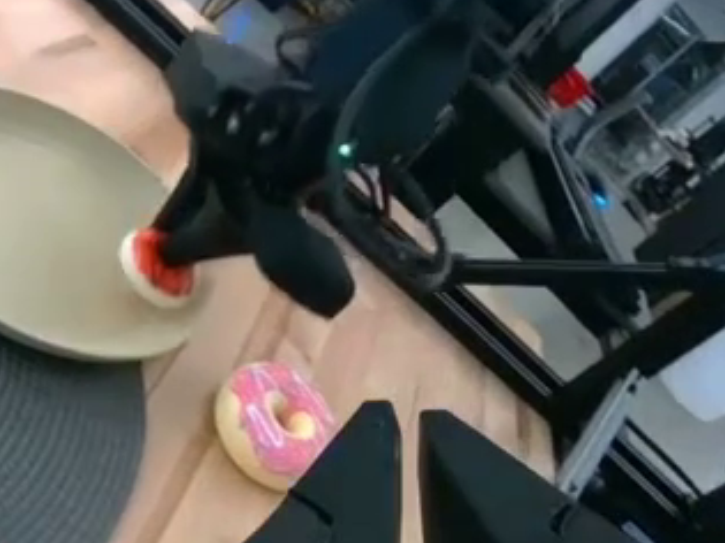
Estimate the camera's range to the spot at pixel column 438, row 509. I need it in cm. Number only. 8.8
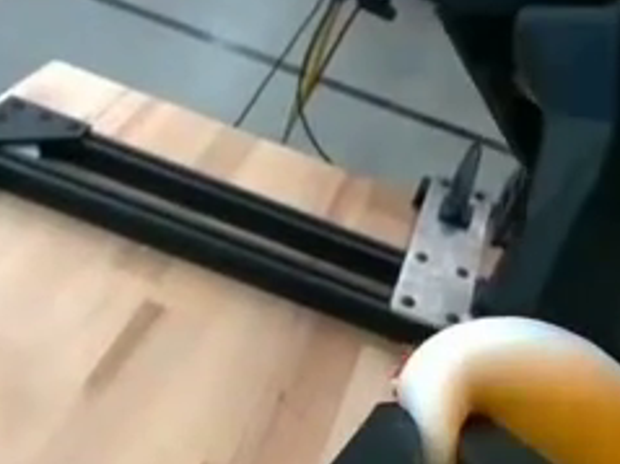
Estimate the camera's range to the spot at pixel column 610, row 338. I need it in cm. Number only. 14.7
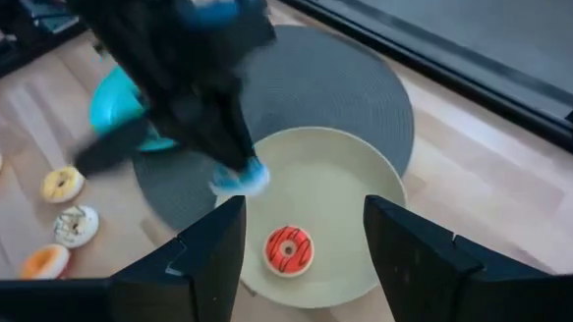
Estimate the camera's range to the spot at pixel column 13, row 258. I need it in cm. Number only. 35.9
